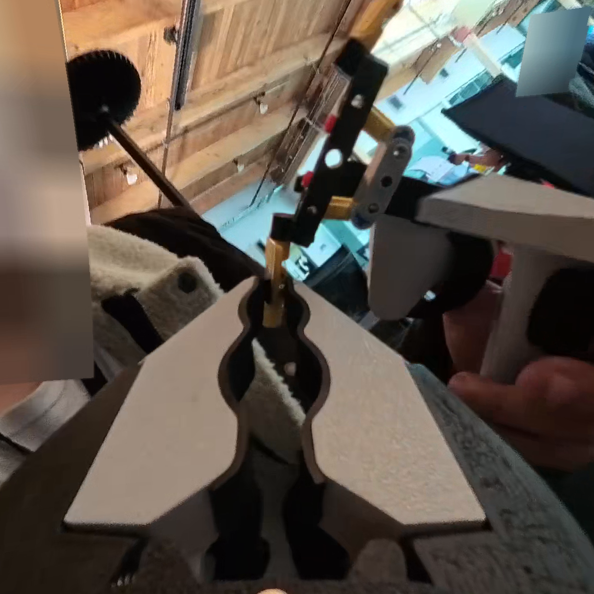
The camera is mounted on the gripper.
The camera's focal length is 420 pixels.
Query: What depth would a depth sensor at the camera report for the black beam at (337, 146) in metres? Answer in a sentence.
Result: The black beam at (337, 146) lies at roughly 0.123 m from the camera.
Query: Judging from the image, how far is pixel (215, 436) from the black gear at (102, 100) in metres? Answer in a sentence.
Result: Between pixel (215, 436) and the black gear at (102, 100), the distance is 1.735 m.
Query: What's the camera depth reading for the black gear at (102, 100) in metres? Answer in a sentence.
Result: The black gear at (102, 100) has a depth from the camera of 1.508 m.
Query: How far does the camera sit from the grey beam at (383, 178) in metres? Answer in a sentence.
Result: The image puts the grey beam at (383, 178) at a depth of 0.125 m.
